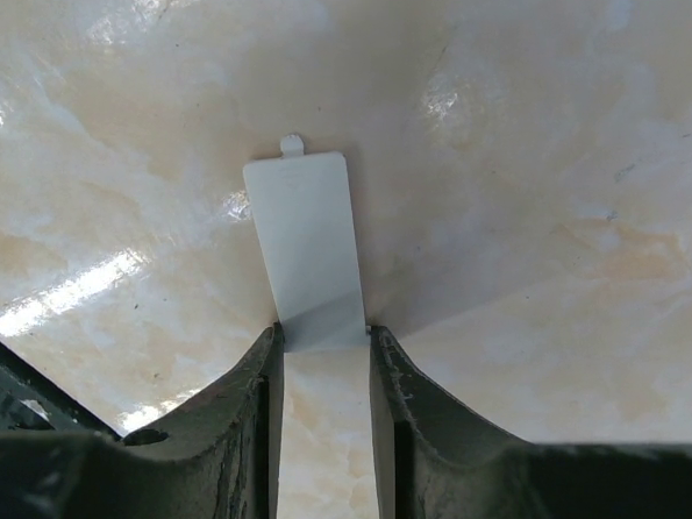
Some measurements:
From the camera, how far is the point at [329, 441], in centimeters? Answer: 18.1
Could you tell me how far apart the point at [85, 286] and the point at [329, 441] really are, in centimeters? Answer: 9.8
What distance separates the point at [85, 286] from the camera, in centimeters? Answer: 13.9
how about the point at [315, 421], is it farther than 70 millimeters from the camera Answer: Yes
